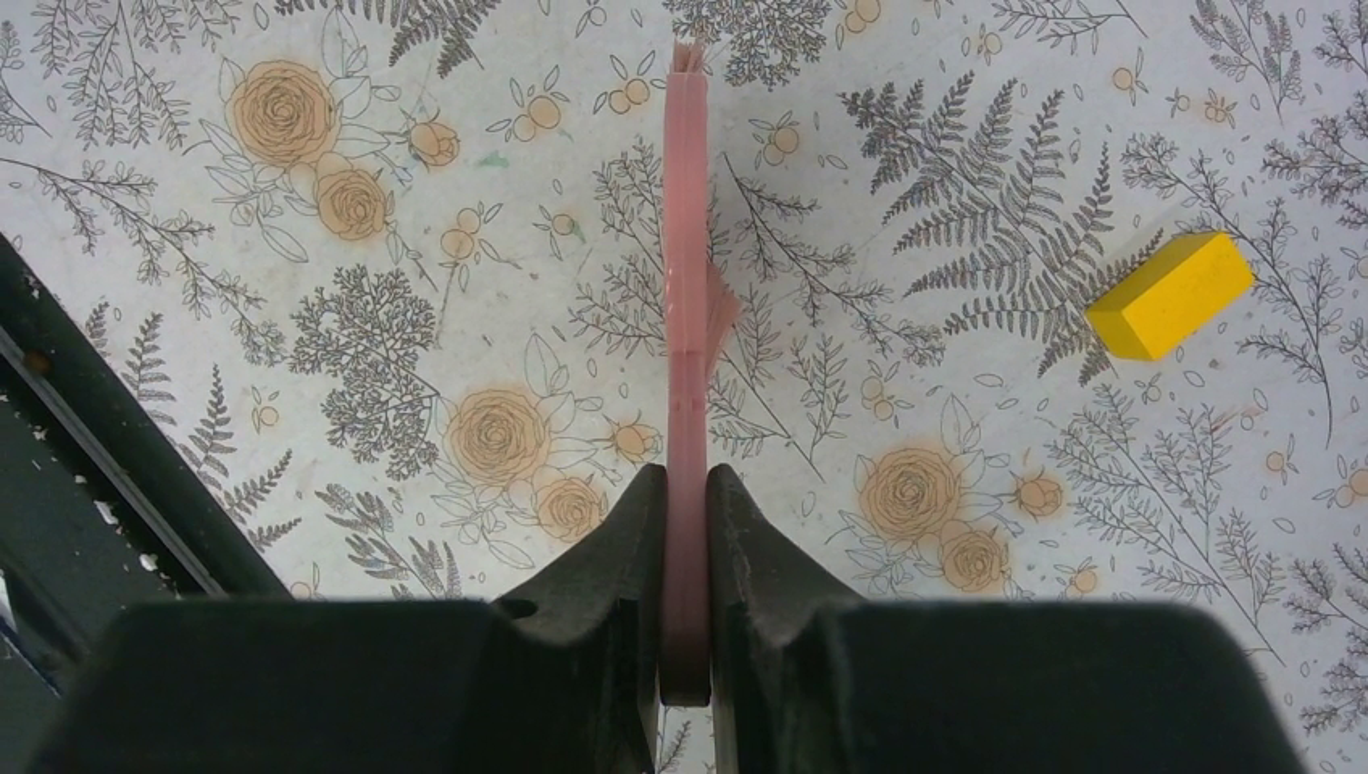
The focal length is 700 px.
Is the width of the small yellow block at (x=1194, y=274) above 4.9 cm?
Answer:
No.
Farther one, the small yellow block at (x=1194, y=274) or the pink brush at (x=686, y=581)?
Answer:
The small yellow block.
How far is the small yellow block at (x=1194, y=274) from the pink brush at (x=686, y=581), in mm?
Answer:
255 mm.
